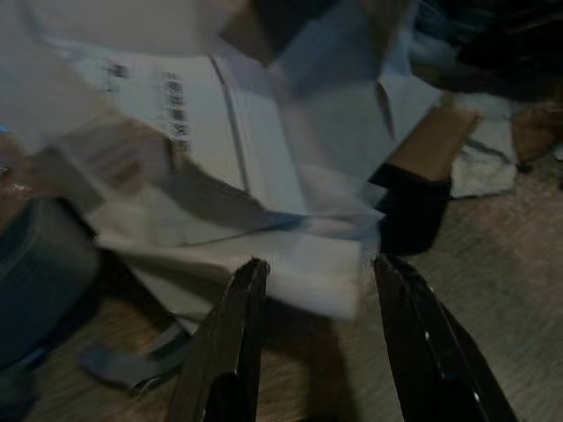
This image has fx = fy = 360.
(1) Could you work out the distance between the crumpled white paper seen at (264, 219) and point (452, 76)? Measure in mm. Leave out the unit.
Solution: 164
(2) what is distance of point (151, 365) to the camera
Measure in mm. Leave out the unit.
Solution: 136
(3) Distance of the crumpled white paper seen at (264, 219) from camera < 60 mm?
Solution: no
(4) Pick the farther one: point (483, 258) or point (452, 76).
Solution: point (452, 76)
(5) What's the depth of point (515, 156) in this frame? Measure in mm. Leave out the unit.
Solution: 186
(6) How far into the scene is point (121, 71), counting from the camera? Measure in mm. Leave out the unit.
Solution: 129
